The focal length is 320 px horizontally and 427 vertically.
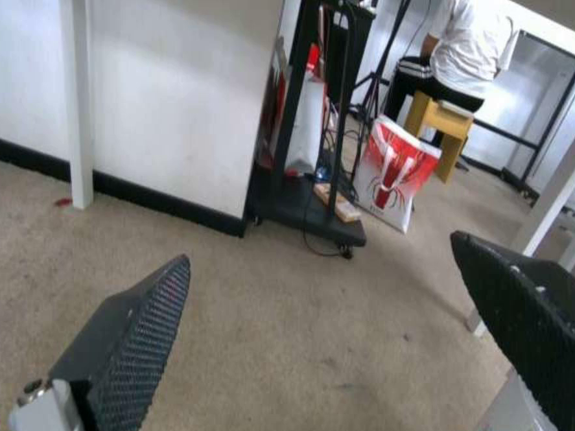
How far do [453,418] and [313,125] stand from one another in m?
0.750

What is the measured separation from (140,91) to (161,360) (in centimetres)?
84.2

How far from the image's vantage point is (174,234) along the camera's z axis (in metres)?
0.883

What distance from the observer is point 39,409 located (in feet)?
0.200

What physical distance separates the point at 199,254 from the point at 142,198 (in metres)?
0.226

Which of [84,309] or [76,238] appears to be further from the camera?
[76,238]

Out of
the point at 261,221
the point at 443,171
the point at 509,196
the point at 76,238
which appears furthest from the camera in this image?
the point at 509,196

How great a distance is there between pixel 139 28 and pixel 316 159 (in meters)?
0.620

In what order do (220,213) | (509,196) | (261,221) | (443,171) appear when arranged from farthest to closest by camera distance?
(509,196), (443,171), (261,221), (220,213)

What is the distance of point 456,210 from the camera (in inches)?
73.03

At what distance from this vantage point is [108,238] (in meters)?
0.794

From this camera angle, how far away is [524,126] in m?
2.933

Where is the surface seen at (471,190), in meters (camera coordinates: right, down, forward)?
(1.388, -0.141, 2.331)

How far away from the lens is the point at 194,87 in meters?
0.812

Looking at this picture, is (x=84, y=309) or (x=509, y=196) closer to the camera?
(x=84, y=309)

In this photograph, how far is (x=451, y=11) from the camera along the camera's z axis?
6.217 ft

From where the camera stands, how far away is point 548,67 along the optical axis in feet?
8.986

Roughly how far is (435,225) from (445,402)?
3.117ft

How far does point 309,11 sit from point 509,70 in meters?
2.757

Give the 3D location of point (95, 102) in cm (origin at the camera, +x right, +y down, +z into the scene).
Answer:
(-49.9, -22.0, 82.5)

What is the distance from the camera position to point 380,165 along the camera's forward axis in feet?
4.325

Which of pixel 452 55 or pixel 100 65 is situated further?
pixel 452 55

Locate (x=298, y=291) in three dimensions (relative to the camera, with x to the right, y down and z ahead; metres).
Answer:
(0.033, 0.159, 0.870)
